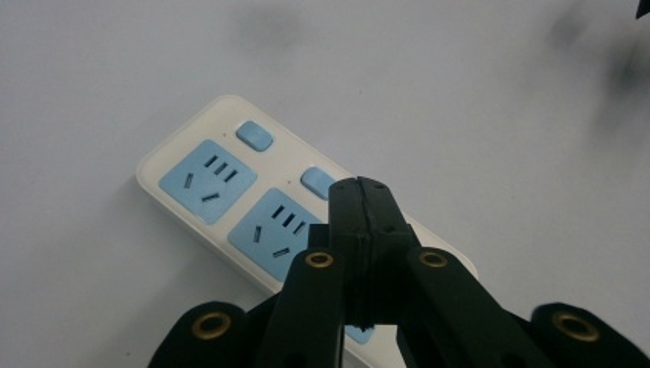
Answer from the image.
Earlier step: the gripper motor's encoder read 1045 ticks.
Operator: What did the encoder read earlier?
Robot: The gripper motor's encoder read 1045 ticks.
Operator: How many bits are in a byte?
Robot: Eight bits
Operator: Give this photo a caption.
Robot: A black robotic gripper hovers over a white and blue power strip on a pale surface.
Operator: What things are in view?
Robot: Power strip, black gripper, pale surface
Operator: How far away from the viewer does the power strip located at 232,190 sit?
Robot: Approx. 15.9 cm.
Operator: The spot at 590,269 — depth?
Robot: Approx. 20.8 cm.
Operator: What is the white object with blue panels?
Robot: It is a power strip with sockets and switches.
